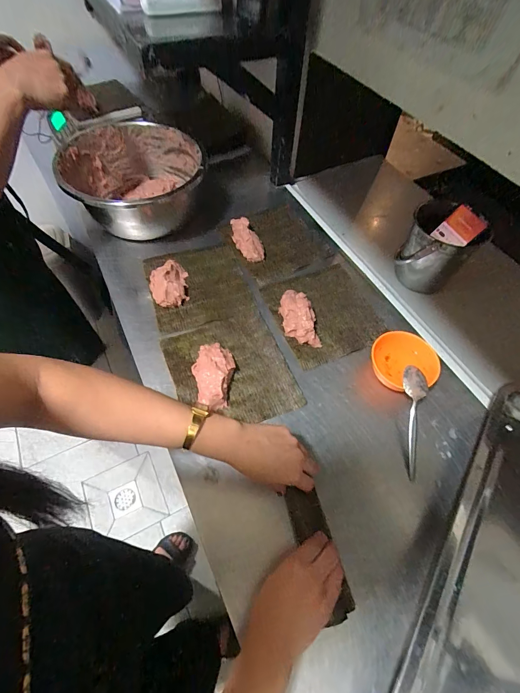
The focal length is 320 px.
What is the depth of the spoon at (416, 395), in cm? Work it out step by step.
Opposite edges: (408, 366), (414, 480)
Physical span across the line of sight ~ 17.3 cm
Span in pixels = sqrt((414 - 408)**2 + (480 - 366)**2) = 114 px
Depth = focal length * physical span / span in pixels = 320 * 17.3 / 114 = 48.6 cm
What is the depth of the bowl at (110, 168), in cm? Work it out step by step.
Opposite edges: (52, 171), (205, 171)
Physical span across the line of sight ~ 34.1 cm
Span in pixels = 205 - 52 = 153 px
Depth = focal length * physical span / span in pixels = 320 * 34.1 / 153 = 71.3 cm
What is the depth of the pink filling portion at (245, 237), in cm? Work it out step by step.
Opposite edges: (234, 218), (258, 262)
Physical span across the line of sight ~ 10.8 cm
Span in pixels = sqrt((258 - 234)**2 + (262 - 218)**2) = 50 px
Depth = focal length * physical span / span in pixels = 320 * 10.8 / 50 = 69.1 cm
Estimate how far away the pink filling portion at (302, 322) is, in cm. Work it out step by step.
Opposite edges: (292, 289), (308, 345)
Physical span across the line of sight ~ 10.8 cm
Span in pixels = sqrt((308 - 292)**2 + (345 - 289)**2) = 58 px
Depth = focal length * physical span / span in pixels = 320 * 10.8 / 58 = 59.6 cm
